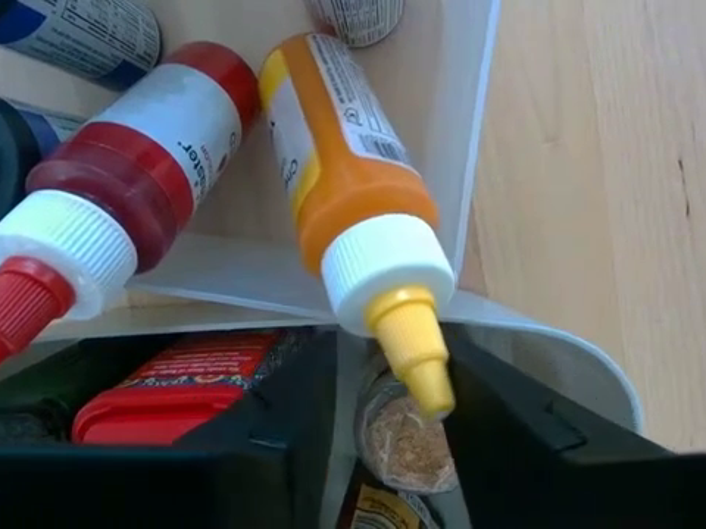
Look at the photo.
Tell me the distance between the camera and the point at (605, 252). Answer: Roughly 6.9 in
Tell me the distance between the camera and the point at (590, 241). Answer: Roughly 6.9 in
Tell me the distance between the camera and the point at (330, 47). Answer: Roughly 5.6 in
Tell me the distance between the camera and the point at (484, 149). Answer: Roughly 6.8 in
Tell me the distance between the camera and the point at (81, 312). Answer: Roughly 4.0 in
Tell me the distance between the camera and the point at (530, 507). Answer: Roughly 2.5 in
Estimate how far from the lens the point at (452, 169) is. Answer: Roughly 6.9 in
